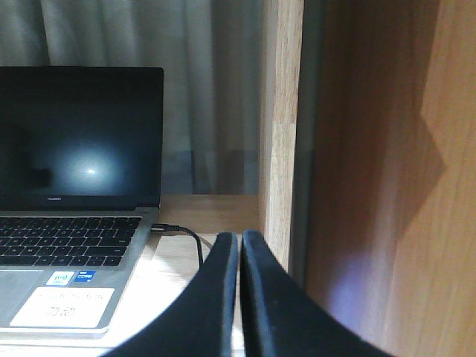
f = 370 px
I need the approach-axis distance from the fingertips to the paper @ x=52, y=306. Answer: Approx. 18.2cm.
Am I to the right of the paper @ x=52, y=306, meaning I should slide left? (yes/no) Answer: Yes.
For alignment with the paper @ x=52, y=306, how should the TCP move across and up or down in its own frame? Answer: Left 17.6cm and down 18.0cm.
